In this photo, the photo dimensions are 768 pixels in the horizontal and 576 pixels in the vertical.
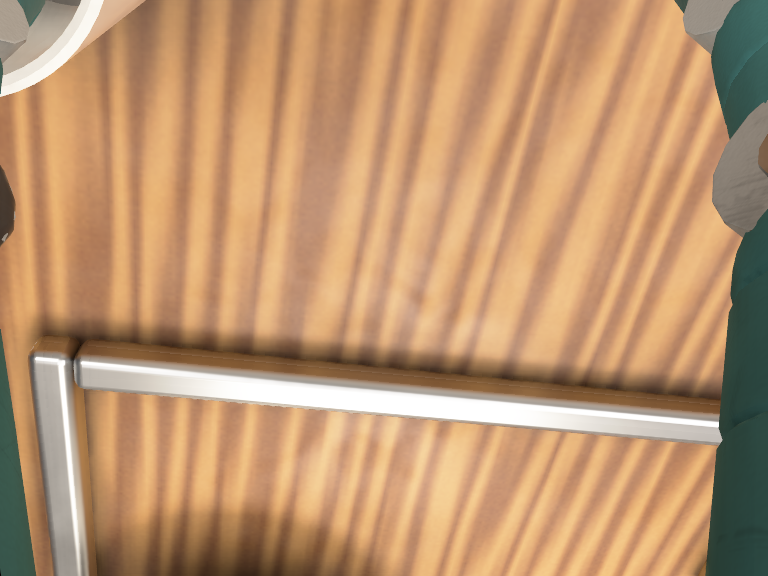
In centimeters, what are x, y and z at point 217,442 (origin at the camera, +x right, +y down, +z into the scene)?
(-7.8, 7.2, 33.9)

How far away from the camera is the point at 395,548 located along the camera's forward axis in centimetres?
38.0

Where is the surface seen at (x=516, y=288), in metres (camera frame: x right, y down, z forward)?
(0.055, 0.000, 0.303)

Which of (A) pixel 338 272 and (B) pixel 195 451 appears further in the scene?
(B) pixel 195 451

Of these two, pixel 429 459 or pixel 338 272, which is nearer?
pixel 338 272

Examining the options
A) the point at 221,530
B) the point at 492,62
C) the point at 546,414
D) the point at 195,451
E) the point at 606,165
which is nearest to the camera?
the point at 492,62

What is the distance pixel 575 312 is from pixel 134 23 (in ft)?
0.671

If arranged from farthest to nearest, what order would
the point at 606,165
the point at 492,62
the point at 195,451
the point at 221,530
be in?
the point at 221,530 > the point at 195,451 > the point at 606,165 > the point at 492,62

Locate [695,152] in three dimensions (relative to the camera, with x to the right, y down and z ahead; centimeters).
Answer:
(11.8, -5.1, 27.5)

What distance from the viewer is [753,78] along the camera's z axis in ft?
0.233

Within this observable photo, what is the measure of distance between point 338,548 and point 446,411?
0.384 feet

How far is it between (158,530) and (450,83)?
0.860 feet

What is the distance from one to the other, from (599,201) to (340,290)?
0.359 ft

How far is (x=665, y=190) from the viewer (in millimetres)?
283

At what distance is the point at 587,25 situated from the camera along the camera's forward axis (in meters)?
0.250

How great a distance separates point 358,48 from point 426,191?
5.9cm

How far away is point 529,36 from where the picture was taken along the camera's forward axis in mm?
252

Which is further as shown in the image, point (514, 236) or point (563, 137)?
point (514, 236)

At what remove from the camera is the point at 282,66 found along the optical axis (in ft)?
0.832

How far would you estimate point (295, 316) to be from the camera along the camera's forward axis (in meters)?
0.305

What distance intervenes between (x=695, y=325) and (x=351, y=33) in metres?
0.192

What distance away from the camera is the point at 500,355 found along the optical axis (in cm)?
32.0

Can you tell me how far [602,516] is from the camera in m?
0.374
